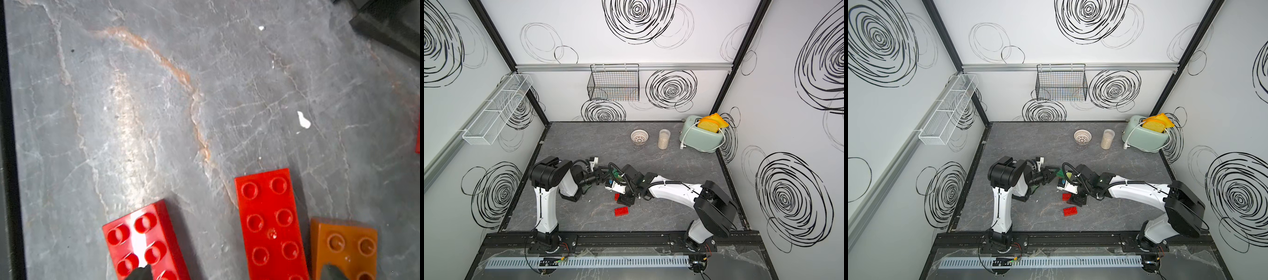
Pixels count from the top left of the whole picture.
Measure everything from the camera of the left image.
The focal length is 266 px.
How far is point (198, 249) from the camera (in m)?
0.164
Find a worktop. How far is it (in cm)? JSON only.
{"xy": [151, 56], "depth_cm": 17.8}
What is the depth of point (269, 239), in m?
0.144
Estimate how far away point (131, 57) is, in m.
0.179
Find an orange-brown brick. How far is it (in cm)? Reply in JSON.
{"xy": [344, 249], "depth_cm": 14.3}
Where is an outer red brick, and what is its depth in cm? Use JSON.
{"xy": [128, 245], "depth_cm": 14.7}
